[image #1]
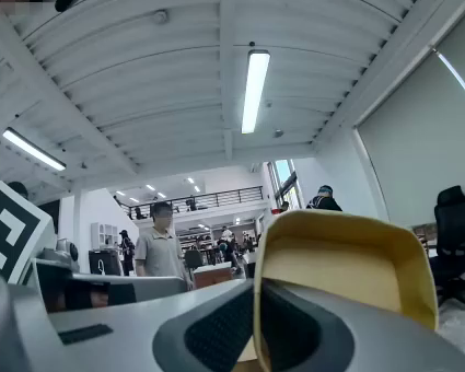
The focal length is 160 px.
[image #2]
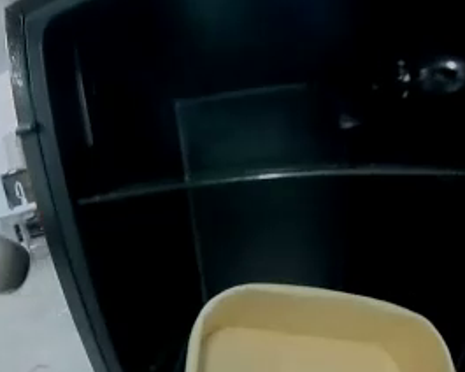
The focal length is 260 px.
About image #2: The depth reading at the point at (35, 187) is 0.19 m.
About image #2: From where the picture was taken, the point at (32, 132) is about 0.19 m away.
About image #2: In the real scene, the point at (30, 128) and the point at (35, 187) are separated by 0.05 m, point to point.
